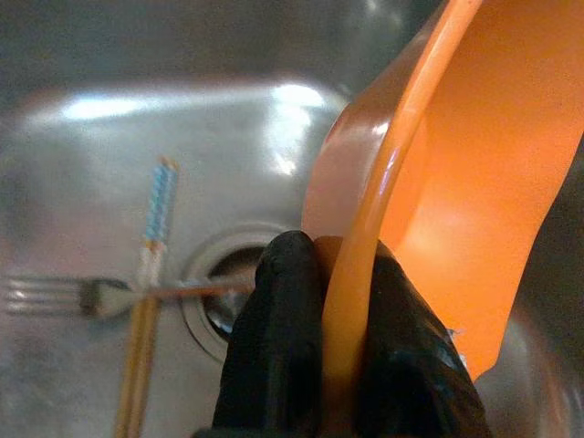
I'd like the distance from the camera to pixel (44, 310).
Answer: about 20.1 cm
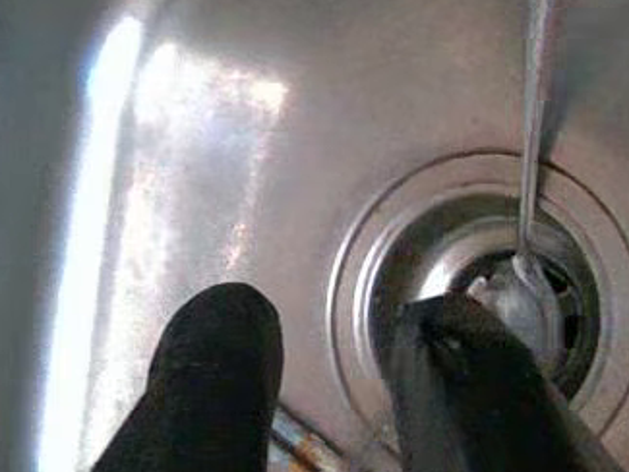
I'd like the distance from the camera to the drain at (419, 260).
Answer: about 27.0 cm
